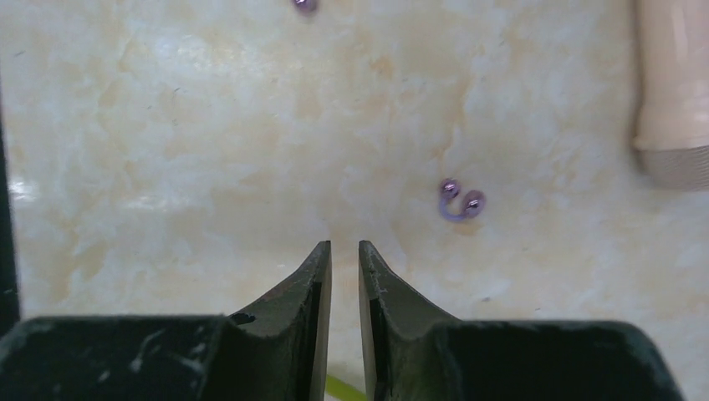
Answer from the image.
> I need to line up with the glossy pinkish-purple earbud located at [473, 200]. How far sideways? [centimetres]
8.1 centimeters to the right
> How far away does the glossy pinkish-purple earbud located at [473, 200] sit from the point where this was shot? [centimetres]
23.2 centimeters
